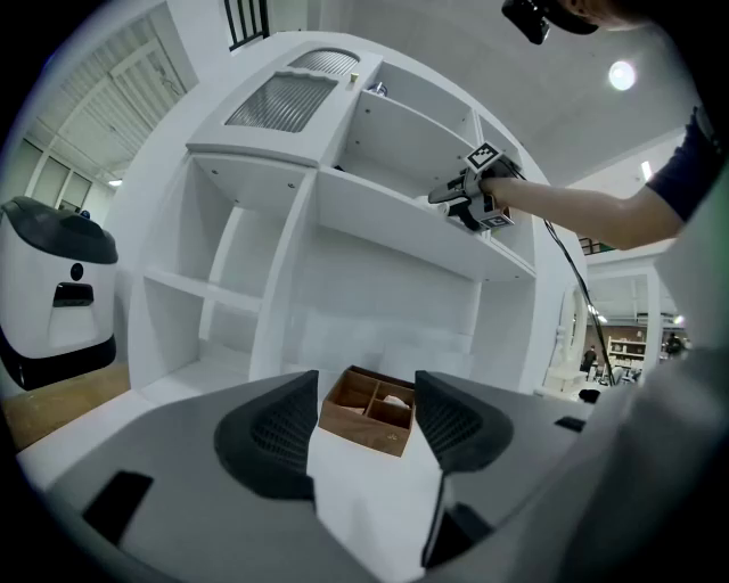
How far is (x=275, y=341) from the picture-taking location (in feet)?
0.984

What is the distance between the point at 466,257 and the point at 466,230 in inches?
6.26

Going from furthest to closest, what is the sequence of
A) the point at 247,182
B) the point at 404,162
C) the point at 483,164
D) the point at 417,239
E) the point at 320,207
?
the point at 404,162, the point at 417,239, the point at 320,207, the point at 247,182, the point at 483,164

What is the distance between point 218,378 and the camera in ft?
1.116

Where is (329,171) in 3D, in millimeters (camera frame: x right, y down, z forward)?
(-64, -213, 268)

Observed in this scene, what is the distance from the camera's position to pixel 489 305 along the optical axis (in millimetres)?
599

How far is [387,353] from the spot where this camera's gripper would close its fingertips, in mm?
454

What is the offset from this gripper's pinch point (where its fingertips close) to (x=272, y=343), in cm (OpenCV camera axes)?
(-17.7, 4.4, 17.5)

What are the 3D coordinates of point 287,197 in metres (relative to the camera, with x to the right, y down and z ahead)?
(-0.173, -0.207, 0.337)

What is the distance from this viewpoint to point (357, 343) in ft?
1.803

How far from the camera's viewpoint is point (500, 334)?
1.712 ft

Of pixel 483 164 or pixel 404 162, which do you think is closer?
pixel 483 164

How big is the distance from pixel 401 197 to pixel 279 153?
236mm

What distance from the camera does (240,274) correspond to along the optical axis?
48.3 centimetres

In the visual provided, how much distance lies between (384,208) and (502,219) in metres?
0.232

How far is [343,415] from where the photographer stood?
310mm

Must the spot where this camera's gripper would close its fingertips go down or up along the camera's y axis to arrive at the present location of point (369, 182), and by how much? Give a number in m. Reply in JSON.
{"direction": "up", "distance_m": 0.252}

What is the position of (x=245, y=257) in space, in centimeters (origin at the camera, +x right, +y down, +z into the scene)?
(-39.1, -10.6, 48.9)

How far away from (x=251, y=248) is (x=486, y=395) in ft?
2.085

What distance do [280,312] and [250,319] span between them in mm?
261

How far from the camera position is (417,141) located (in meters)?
0.425

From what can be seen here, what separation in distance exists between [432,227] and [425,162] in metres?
0.332

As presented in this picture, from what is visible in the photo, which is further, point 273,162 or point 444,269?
point 444,269

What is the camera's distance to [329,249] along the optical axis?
21.47 inches

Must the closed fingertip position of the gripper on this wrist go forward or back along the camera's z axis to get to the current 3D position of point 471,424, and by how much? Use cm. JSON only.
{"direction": "back", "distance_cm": 6.3}

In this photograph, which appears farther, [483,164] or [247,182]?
[247,182]

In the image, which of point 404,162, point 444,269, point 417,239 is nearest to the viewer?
point 417,239
